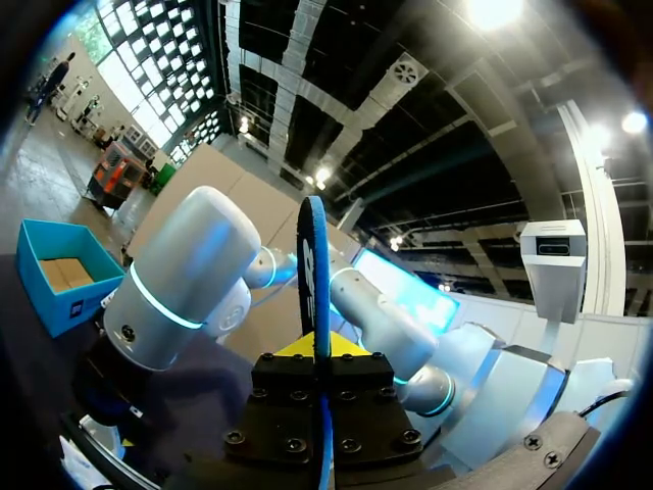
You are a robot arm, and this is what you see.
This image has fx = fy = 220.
Question: Depth to the surface at (475, 327), please.
[A] 43cm
[B] 20cm
Answer: A

Question: Please report the distance between the lens and the surface at (263, 230).
[A] 100cm
[B] 213cm
Answer: B

Question: depth from camera for the surface at (453, 95)
[A] 293cm
[B] 154cm
Answer: A

Question: Judging from the image, how far is the surface at (429, 306) from the surface at (263, 230)?
[A] 173cm
[B] 90cm
[C] 46cm
[D] 335cm
Answer: A

Question: is the surface at (159, 354) nearer to camera compared to the surface at (429, 306)
[A] Yes
[B] No
Answer: A

Question: Which is at a greater distance from the camera, the surface at (485, 239) or the surface at (343, 329)?
[A] the surface at (343, 329)
[B] the surface at (485, 239)
Answer: B

Question: Estimate the true distance between the surface at (475, 327) and the surface at (159, 354).
[A] 130cm
[B] 62cm
Answer: B

